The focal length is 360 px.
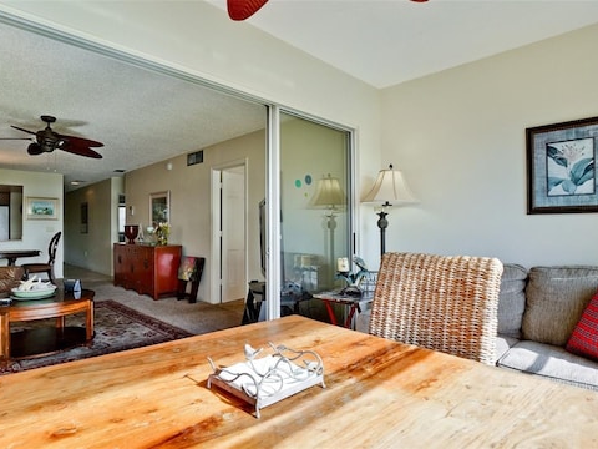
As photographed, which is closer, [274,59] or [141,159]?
[274,59]

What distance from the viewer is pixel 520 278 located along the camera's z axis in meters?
2.57

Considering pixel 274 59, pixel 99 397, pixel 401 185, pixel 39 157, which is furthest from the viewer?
pixel 39 157

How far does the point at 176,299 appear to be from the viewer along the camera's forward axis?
549 cm

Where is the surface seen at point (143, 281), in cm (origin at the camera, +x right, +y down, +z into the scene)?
(-244, 89, 574)

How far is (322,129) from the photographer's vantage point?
3.28 metres

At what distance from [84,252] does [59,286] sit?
622 centimetres

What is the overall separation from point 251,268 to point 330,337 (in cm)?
339

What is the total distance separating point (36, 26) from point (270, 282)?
6.59 ft

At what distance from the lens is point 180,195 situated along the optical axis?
19.5 ft

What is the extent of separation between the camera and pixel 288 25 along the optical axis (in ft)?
8.33

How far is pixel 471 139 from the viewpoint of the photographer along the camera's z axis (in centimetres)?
311

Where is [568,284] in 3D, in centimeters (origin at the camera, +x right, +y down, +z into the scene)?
(172, 38, 230)

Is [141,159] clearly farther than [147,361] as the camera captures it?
Yes

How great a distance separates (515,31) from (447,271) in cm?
227

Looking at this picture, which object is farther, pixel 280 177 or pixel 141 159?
pixel 141 159

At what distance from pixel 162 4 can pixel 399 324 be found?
2101mm

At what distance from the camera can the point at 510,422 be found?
0.72 metres

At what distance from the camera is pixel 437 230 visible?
3.31 meters

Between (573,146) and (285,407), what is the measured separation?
9.48 feet

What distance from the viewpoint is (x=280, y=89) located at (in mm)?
2712

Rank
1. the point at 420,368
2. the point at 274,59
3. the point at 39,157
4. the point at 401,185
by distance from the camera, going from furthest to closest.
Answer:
the point at 39,157 → the point at 401,185 → the point at 274,59 → the point at 420,368

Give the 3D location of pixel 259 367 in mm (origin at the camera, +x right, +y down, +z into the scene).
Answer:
(-100, 366, 933)
